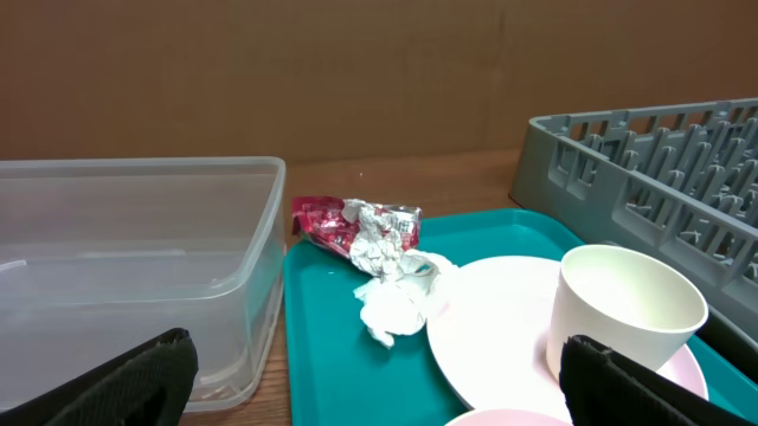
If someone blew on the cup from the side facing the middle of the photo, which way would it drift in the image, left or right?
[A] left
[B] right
B
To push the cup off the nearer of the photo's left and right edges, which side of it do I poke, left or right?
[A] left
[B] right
A
